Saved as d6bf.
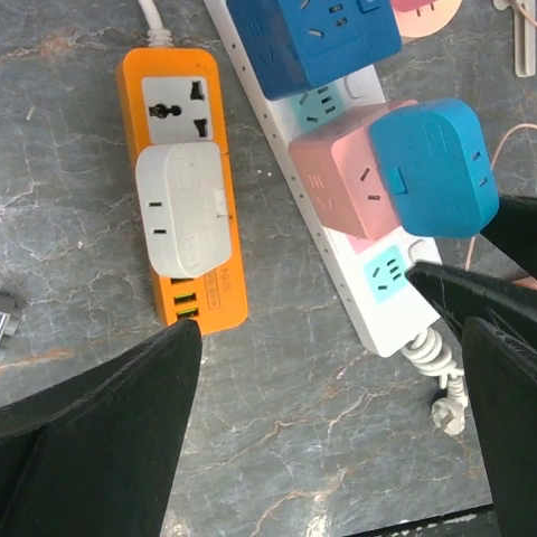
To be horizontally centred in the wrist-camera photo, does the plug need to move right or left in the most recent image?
left

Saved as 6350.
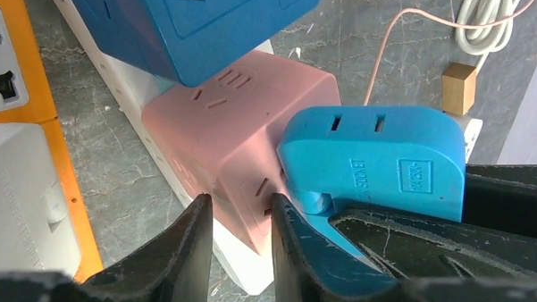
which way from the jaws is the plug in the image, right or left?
right

